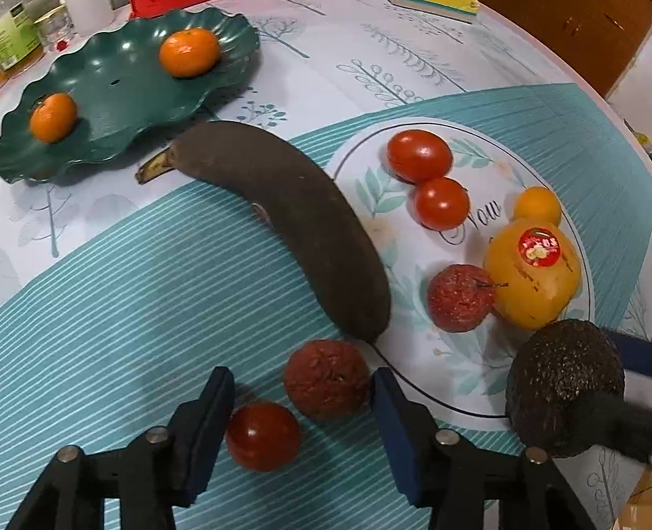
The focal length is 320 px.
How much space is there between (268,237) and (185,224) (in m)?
0.044

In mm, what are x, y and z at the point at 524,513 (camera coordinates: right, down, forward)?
(48, 55, 45)

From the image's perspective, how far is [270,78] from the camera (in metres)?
0.210

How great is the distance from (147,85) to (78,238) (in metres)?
0.136

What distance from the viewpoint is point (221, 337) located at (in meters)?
0.129

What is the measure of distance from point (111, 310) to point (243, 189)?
86mm

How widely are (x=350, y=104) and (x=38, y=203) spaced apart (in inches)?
8.96

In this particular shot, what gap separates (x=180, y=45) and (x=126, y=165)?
100mm

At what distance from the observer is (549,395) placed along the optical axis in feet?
0.304

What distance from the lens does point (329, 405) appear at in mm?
102

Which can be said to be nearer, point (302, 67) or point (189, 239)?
point (189, 239)

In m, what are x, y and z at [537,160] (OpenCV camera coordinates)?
(0.180, -0.092, 0.215)

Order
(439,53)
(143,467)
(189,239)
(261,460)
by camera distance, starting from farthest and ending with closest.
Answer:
(439,53) > (189,239) > (261,460) > (143,467)

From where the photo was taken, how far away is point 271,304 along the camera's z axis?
0.138m

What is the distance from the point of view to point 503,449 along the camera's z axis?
0.121 m

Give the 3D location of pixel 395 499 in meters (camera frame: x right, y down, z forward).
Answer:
(0.033, 0.100, 0.108)

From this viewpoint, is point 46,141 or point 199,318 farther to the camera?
point 46,141

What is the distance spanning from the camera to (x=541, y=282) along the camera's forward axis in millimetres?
110

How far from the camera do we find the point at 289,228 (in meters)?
0.128

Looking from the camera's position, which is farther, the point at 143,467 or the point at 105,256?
the point at 105,256

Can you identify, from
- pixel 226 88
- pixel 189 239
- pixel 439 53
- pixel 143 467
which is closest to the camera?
pixel 143 467

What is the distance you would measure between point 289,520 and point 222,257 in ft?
0.405

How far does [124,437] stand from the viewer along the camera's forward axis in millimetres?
103
